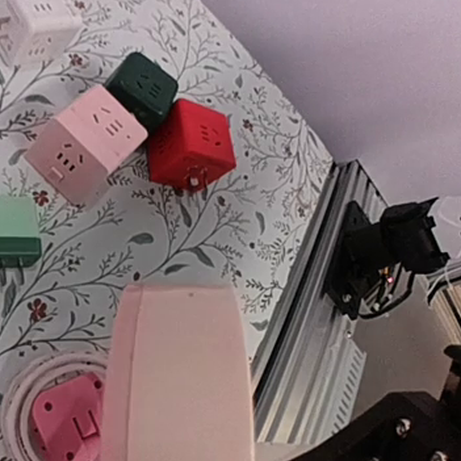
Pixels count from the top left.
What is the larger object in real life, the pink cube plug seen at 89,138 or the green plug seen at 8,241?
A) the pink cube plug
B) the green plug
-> A
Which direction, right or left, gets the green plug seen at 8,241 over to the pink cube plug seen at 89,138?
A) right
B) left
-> A
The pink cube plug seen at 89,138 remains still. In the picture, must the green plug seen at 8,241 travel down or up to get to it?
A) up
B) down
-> A
